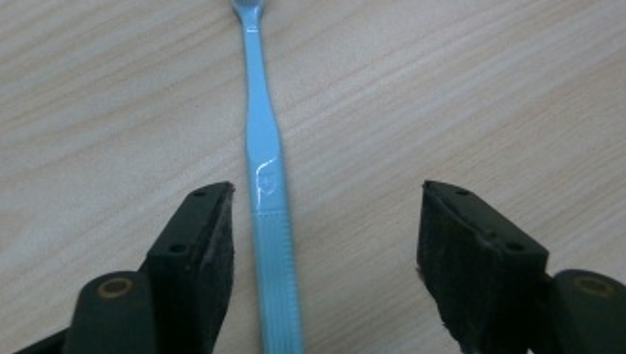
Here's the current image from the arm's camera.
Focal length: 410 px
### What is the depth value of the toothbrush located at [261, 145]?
Roughly 14.1 cm.

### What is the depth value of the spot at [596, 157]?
Roughly 15.5 cm.

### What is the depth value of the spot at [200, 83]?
Roughly 14.8 cm.

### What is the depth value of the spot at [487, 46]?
Roughly 15.9 cm.

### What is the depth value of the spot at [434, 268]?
Roughly 9.3 cm.

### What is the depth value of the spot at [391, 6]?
Roughly 15.9 cm.

